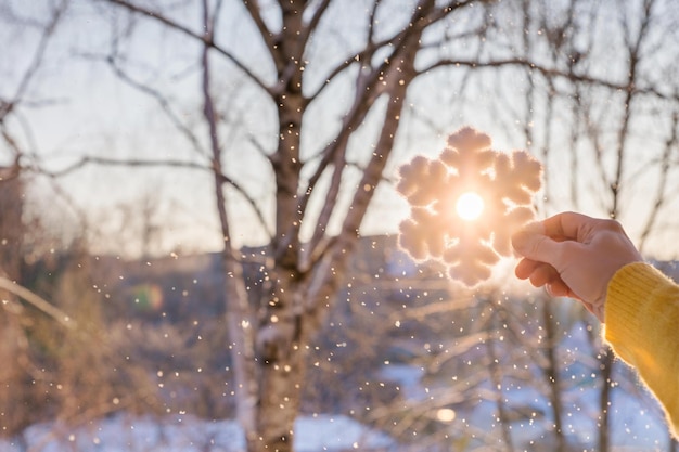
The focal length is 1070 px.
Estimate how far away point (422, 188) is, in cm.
76.3
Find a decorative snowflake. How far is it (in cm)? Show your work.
Position in the image: (466, 204)
Endpoints: (425, 259), (513, 151)
Apparent size = √((513 - 425)² + (259 - 151)²) = 139 px
Real size ≈ 10.0 cm
Distance = focal length · real size / apparent size = 1070 · 10.0 / 139 = 77.0 cm
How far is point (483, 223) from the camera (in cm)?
77.6
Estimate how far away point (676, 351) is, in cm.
59.2
